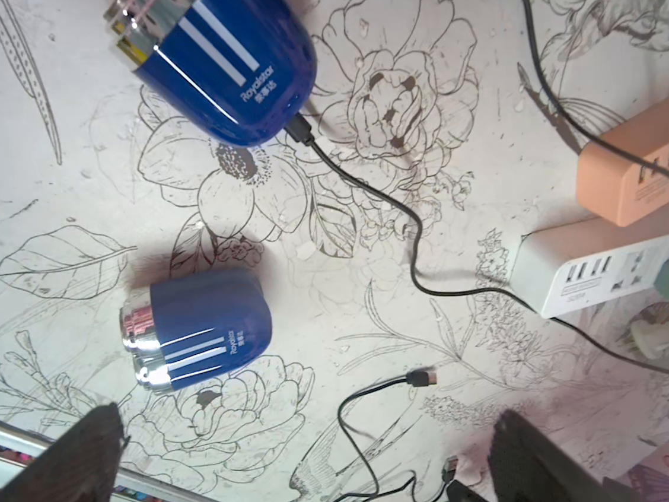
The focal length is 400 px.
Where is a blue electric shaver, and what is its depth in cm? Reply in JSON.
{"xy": [197, 334], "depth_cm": 18.6}
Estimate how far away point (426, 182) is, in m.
0.232
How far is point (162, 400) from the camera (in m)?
0.247
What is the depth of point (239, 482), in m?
0.310
